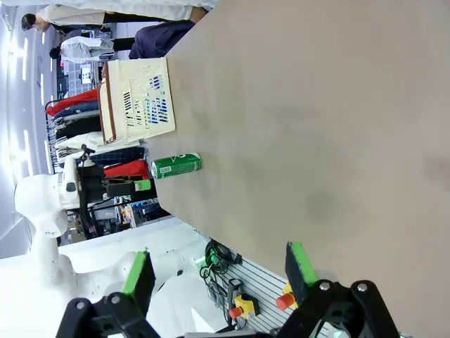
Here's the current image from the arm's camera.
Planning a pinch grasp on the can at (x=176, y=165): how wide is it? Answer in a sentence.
It measures about 2.0 inches.
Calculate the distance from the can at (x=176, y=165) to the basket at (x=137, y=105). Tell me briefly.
Straight line: 10.0 inches.
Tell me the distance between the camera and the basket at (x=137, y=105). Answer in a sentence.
The camera is 28.8 inches from the basket at (x=137, y=105).
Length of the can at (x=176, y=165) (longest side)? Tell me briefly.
Maybe 5.4 inches.
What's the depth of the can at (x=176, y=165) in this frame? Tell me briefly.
About 25.4 inches from the camera.
